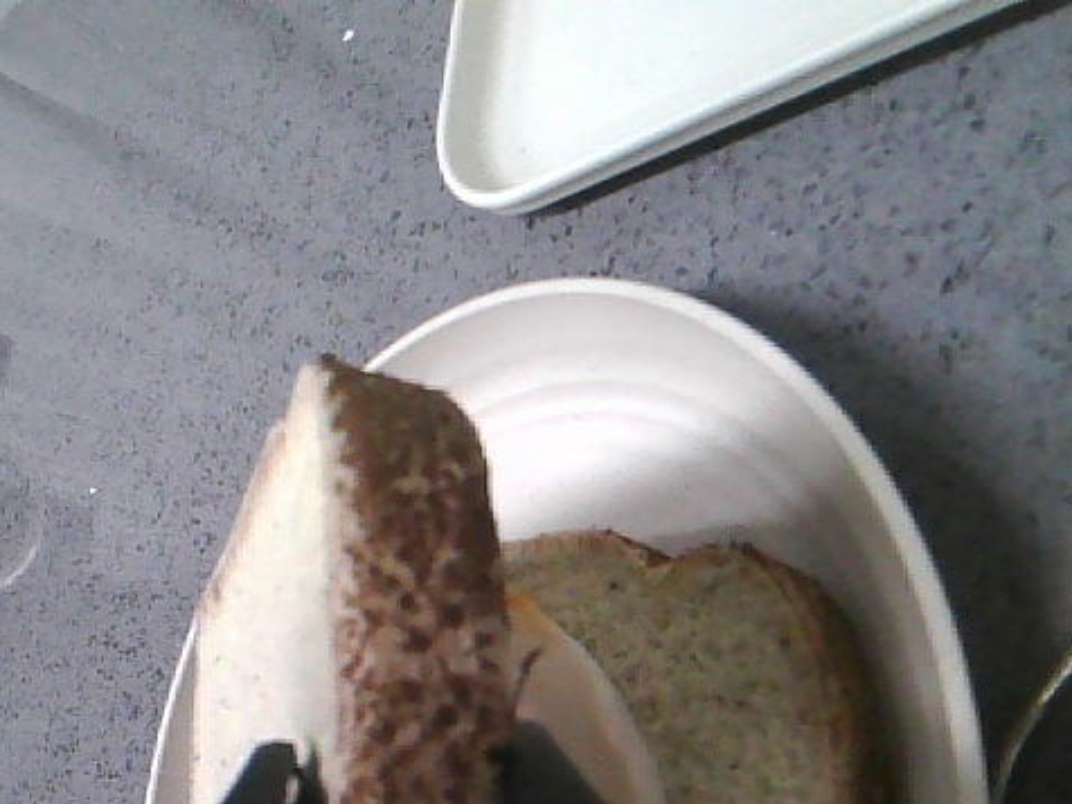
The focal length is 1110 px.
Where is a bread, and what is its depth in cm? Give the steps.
Pixel: (728, 654)
Edge pixels: (666, 785), (861, 671)
Span in pixels = sqrt((861 - 666)^2 + (785 - 671)^2) = 226 px
True span: about 3.1 cm
Depth = focal length * true span / span in pixels = 1110 * 3.1 / 226 = 15.2 cm
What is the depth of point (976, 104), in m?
0.178
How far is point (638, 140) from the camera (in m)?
0.213
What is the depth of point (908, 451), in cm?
16.9
